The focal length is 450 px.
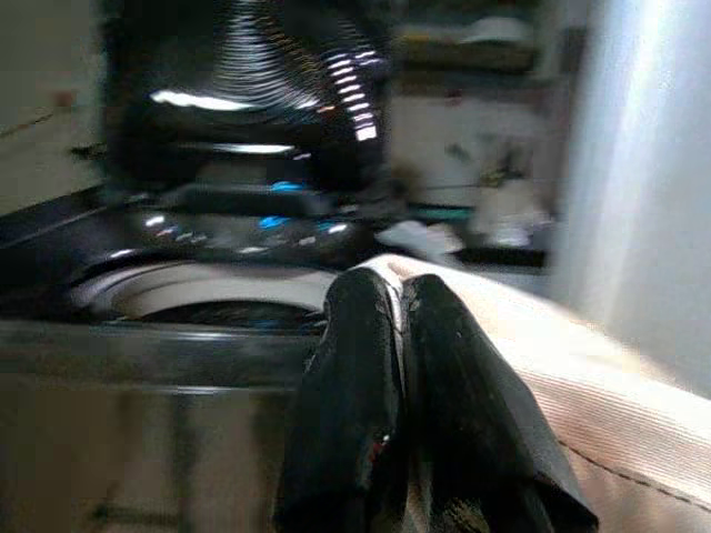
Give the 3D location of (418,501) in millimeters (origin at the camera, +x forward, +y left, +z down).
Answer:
(66, -9, 35)

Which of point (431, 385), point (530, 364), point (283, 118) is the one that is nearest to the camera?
point (431, 385)

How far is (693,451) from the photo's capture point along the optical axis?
0.075 meters

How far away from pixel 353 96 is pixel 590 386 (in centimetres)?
65.9

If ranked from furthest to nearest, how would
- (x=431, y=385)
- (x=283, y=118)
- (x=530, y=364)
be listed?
(x=283, y=118) → (x=530, y=364) → (x=431, y=385)

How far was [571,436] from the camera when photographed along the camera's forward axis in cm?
8.1

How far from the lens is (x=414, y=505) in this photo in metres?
0.066

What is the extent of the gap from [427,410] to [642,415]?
0.043 metres

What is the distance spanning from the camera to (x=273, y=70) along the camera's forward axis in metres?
0.656

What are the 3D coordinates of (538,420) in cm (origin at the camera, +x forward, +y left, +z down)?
(6.2, -2.5, 2.2)

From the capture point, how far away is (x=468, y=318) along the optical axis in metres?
0.074

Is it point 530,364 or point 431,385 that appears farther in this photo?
point 530,364

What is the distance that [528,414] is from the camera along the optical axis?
61 millimetres

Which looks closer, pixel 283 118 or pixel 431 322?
pixel 431 322

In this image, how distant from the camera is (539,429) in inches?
2.39

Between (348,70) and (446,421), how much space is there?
687mm

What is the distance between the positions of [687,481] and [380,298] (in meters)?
0.059

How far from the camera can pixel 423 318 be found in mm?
76

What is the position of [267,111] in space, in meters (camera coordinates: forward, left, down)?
(0.664, 0.131, -0.222)

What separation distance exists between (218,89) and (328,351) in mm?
671

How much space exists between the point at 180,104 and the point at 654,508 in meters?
0.710

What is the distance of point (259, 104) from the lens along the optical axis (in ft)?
2.168
